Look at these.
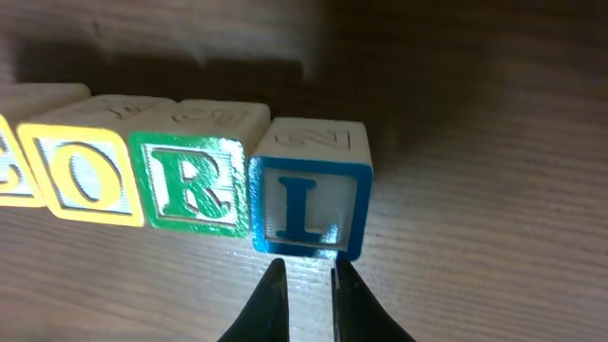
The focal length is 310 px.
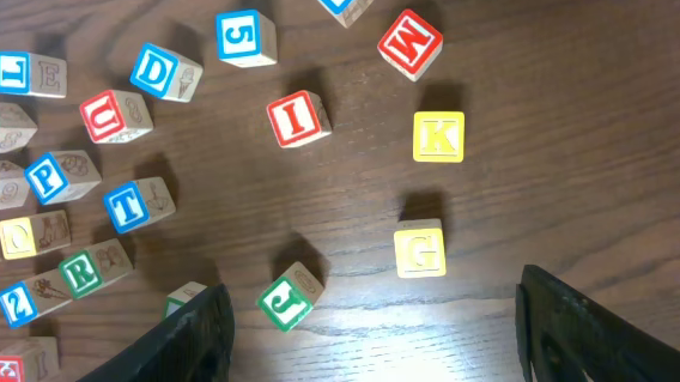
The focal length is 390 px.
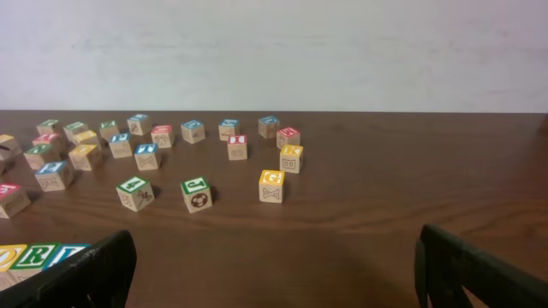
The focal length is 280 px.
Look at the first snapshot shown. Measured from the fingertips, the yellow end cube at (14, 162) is 8.7 cm away.
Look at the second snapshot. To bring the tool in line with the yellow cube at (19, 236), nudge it left.
